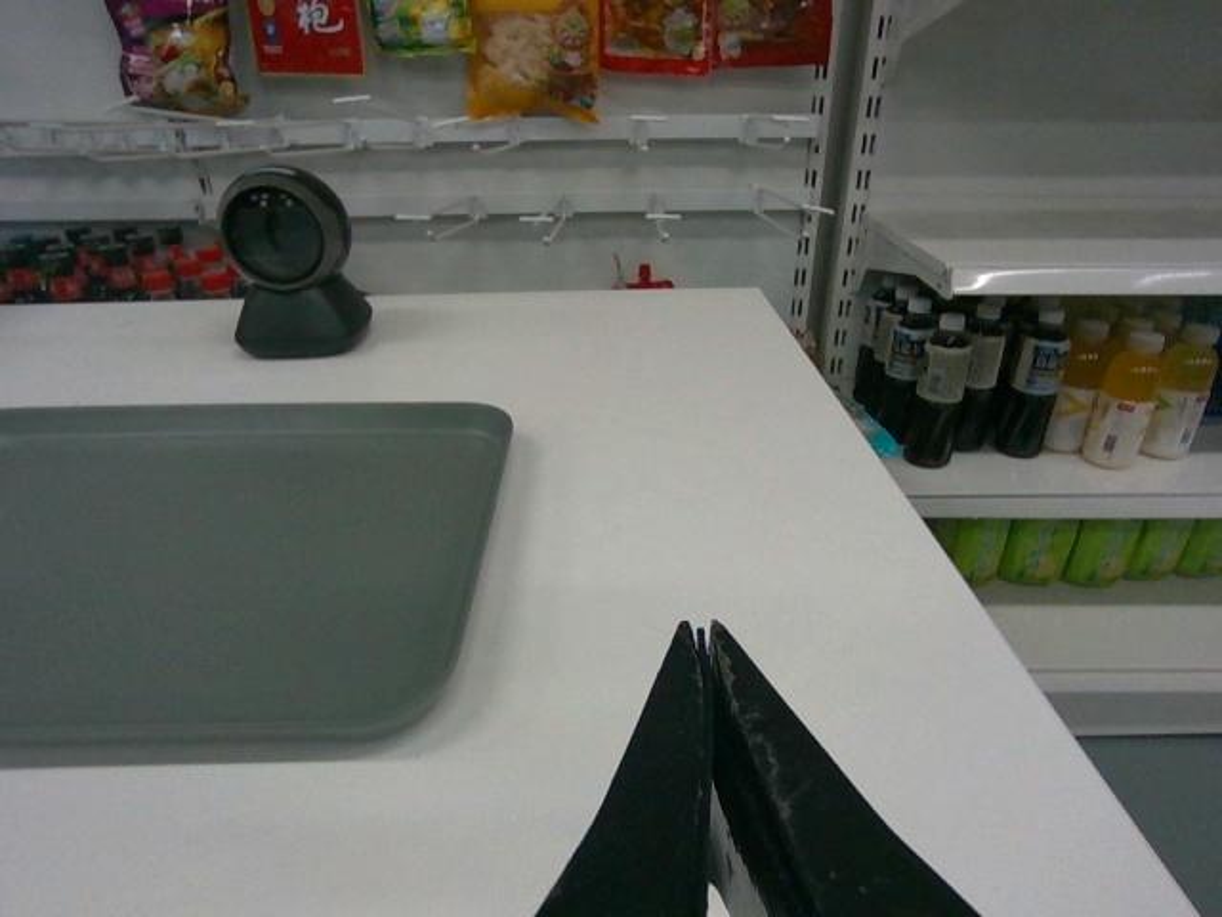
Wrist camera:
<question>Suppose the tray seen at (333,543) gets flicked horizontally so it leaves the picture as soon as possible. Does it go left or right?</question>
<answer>Left.</answer>
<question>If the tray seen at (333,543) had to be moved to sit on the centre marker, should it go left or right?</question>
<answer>Right.</answer>
